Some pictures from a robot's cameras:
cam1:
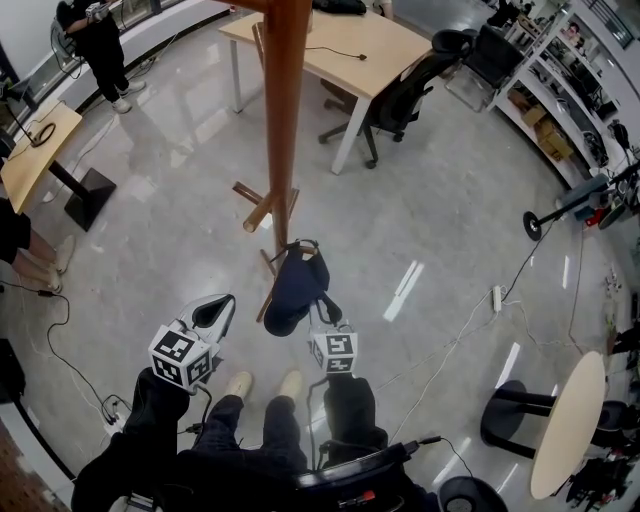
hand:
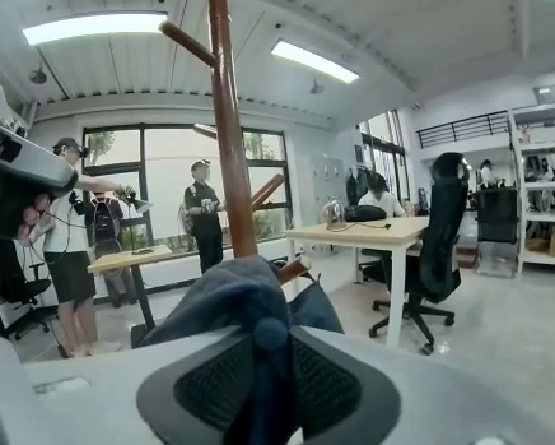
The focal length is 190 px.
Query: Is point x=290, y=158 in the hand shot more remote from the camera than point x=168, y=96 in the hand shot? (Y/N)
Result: Y
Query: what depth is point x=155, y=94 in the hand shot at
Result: The image puts point x=155, y=94 in the hand shot at a depth of 7.1 ft.
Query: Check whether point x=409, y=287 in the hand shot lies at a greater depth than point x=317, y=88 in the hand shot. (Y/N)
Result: N
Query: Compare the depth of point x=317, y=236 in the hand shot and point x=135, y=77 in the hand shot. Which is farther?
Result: Of point x=317, y=236 in the hand shot and point x=135, y=77 in the hand shot, the one sitting further away is point x=135, y=77 in the hand shot.
